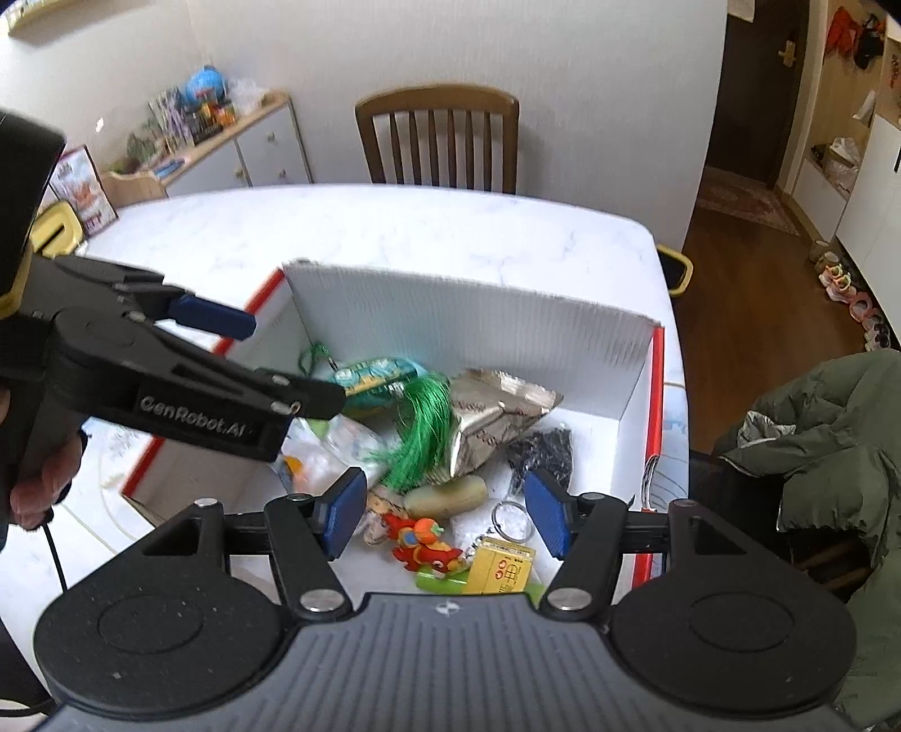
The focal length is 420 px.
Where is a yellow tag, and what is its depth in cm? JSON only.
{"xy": [502, 565], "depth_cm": 20.0}
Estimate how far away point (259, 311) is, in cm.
28.4
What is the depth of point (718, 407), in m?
1.14
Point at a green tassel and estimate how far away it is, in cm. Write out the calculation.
Location: (423, 420)
Opposite edges: (396, 490), (443, 375)
Size in pixels = sqrt((443 - 396)**2 + (490 - 375)**2) = 124 px
Physical size ~ 8.0 cm
Distance = focal length * physical size / size in pixels = 420 * 8.0 / 124 = 27.1 cm
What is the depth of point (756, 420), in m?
0.58
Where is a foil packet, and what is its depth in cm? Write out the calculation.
Location: (493, 405)
Opposite edges: (451, 381), (502, 446)
Size in pixels = sqrt((502 - 451)**2 + (446 - 381)**2) = 83 px
Physical size ~ 5.5 cm
Distance = focal length * physical size / size in pixels = 420 * 5.5 / 83 = 27.8 cm
